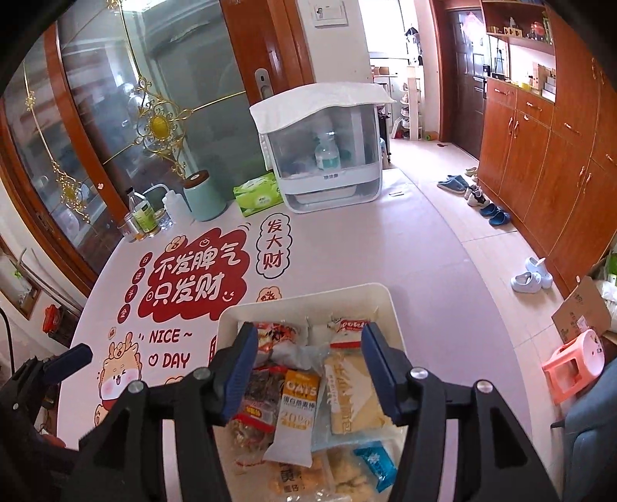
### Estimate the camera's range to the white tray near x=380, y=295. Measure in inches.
12.5 in

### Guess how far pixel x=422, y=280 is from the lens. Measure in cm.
40.1 cm

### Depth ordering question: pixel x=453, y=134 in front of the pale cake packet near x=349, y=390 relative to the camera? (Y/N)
N

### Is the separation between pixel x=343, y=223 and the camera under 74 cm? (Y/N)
Y

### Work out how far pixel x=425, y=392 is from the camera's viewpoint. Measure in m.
0.064 m

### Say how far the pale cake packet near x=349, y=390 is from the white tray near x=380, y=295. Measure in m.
0.135 m

